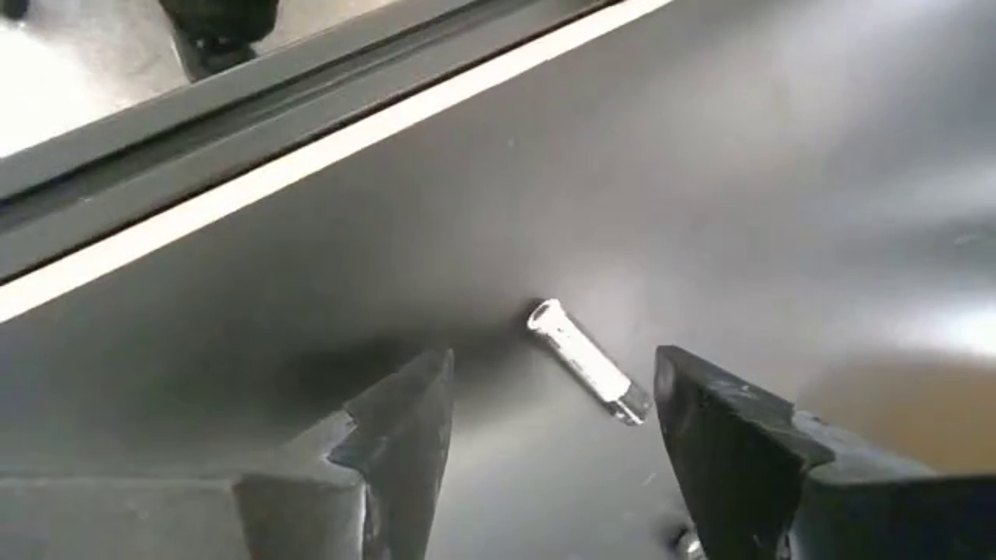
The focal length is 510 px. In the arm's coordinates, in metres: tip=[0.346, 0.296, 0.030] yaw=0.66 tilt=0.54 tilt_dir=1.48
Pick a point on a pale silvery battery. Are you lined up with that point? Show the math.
Pale silvery battery: at (627, 402)
Going straight down, the gripper lands at: (507, 355)
Offset right in the image ~ 0.032 m
Offset up in the image ~ -0.012 m
Image right, in the arm's axes = (cos(yaw), sin(yaw)) = (cos(0.66), sin(0.66)) = (0.790, 0.613)
Image up, in the arm's axes = (-sin(yaw), cos(yaw)) = (-0.613, 0.790)
Move = offset right * image right + offset up * image up = 0.032 * (0.790, 0.613) + (-0.012) * (-0.613, 0.790) = (0.033, 0.010) m
Goal = tip + move = (0.346, 0.296) + (0.033, 0.010) = (0.379, 0.306) m
Distance to move = sqrt(0.033**2 + 0.010**2) = 0.034 m
Lined up (within 0.02 m)? 0.034 >= 0.02, so no
